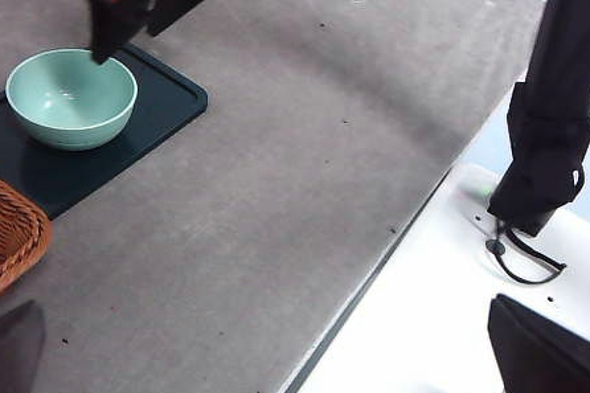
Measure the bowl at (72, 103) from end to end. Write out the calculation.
Physical span ≈ 11.8 cm
Edges: (8, 99), (135, 99)
Apparent span = 135 - 8 = 127 px
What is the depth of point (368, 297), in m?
0.552
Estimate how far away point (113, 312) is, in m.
0.494
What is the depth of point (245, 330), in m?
0.503
